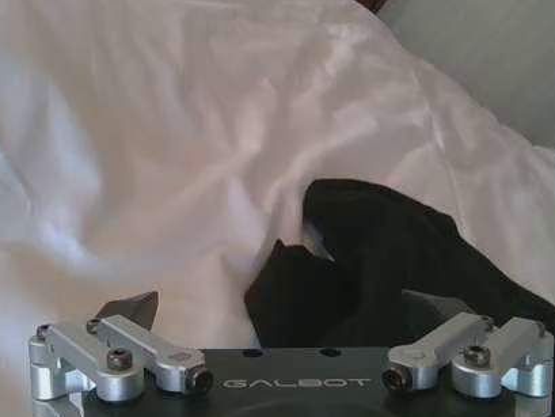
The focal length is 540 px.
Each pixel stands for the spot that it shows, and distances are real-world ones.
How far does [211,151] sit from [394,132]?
35.3 cm

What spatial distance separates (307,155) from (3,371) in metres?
0.31

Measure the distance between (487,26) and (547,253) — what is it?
295.6 cm

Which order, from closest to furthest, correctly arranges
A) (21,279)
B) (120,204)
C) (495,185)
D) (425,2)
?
1. (21,279)
2. (120,204)
3. (495,185)
4. (425,2)

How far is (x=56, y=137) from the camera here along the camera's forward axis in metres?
0.25

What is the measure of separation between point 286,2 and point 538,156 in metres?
0.76

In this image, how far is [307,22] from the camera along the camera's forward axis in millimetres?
901

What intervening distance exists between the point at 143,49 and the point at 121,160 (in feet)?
0.41

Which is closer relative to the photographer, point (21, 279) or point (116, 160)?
point (21, 279)

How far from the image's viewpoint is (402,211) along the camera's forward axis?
40.9 centimetres

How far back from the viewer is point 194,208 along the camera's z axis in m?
0.30

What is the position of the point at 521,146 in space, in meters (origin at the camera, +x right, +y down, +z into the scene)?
(0.591, -0.153, 1.317)

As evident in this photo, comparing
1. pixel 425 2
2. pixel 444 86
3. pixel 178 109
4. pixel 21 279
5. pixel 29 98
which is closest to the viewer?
pixel 21 279

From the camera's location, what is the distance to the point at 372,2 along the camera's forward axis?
2828 millimetres

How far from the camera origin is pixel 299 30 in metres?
0.78

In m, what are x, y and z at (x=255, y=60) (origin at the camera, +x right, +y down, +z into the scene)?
(-0.023, -0.156, 0.555)

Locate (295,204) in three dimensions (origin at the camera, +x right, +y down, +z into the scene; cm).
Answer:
(1.1, -0.3, 35.6)

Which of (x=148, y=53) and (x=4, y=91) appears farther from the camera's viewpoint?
(x=148, y=53)

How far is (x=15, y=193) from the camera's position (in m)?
0.23

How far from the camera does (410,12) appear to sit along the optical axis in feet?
10.67

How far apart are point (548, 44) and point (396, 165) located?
126.56 inches

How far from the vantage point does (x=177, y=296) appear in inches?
9.70

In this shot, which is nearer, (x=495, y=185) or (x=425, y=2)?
(x=495, y=185)
